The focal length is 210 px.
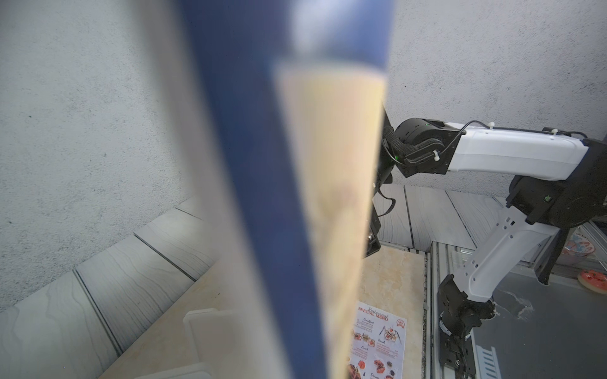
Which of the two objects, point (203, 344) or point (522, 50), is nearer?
point (203, 344)

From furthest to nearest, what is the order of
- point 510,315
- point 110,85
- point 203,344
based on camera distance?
point 510,315, point 110,85, point 203,344

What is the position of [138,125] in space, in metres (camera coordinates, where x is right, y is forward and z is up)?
(-0.426, 0.521, 0.174)

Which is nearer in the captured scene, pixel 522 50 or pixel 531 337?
pixel 522 50

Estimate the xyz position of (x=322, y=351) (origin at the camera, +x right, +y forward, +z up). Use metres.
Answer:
(0.004, 0.069, -0.046)

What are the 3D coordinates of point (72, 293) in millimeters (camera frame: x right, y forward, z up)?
(-515, 455, -187)

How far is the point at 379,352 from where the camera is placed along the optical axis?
1.654 ft

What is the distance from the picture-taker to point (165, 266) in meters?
0.623

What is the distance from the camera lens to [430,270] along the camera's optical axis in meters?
0.681

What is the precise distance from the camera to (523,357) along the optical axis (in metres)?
0.474

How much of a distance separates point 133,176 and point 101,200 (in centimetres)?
8.1

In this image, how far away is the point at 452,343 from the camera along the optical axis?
496 millimetres

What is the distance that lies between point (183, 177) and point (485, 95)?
860 mm

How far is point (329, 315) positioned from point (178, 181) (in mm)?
583

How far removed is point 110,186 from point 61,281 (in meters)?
0.203

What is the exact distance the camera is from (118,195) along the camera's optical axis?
509 mm

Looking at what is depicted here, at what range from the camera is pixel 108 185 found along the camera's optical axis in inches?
19.23

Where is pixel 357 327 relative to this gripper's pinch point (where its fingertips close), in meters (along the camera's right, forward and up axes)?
(0.122, 0.459, -0.258)

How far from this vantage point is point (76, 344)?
1.511 feet

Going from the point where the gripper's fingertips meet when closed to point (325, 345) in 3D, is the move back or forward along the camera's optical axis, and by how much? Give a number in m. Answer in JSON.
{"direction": "back", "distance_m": 0.023}

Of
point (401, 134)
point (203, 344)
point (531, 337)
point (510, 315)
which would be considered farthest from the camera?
point (510, 315)

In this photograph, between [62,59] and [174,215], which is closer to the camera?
[62,59]

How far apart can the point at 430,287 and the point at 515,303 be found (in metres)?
0.210

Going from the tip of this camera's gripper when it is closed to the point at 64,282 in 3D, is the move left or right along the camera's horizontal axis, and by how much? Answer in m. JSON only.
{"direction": "left", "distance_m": 0.519}

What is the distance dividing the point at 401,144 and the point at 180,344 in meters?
0.668

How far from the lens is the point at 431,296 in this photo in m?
0.605

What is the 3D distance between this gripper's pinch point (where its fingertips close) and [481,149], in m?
0.336
